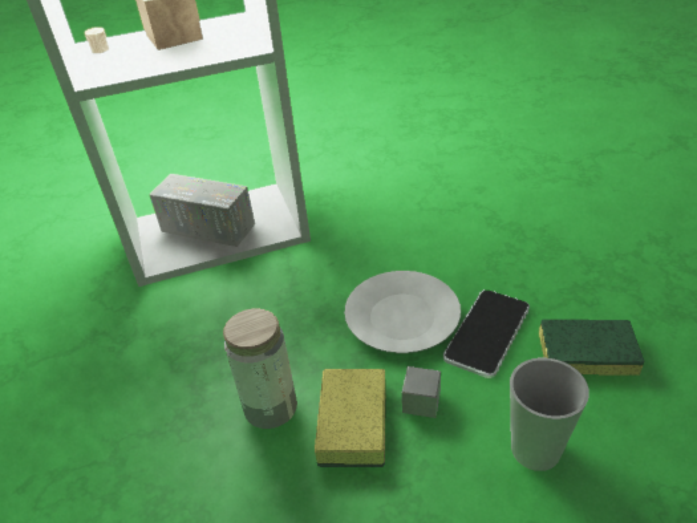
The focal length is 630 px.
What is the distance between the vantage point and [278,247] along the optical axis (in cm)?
98.4

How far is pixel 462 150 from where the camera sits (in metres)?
1.17

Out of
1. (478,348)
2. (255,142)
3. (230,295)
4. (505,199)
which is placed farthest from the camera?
(255,142)

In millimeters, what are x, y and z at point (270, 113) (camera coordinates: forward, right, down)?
(956, -118, -223)

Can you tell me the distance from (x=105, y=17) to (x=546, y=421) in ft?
5.91

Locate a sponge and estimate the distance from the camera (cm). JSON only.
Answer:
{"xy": [592, 345], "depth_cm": 76.1}

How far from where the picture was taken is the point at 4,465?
0.72m

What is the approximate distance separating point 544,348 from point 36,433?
2.035 ft

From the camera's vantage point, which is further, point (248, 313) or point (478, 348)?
point (478, 348)

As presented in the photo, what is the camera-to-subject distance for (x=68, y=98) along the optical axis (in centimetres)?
75.0

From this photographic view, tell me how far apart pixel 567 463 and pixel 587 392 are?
109 millimetres

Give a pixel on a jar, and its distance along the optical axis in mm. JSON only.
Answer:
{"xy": [260, 368], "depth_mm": 660}

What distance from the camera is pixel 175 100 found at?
1.42 metres

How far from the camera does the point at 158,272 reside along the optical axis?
0.94 meters

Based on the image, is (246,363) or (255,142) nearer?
(246,363)

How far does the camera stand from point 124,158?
1.24m

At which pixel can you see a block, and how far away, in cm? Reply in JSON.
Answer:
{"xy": [169, 13], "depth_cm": 80.7}

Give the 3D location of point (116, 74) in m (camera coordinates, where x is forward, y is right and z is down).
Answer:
(0.775, -0.283, -0.227)

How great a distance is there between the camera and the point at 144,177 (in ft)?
3.87

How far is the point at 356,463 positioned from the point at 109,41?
641 millimetres

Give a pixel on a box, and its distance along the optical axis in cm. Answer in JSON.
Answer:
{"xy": [203, 209], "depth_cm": 94.8}
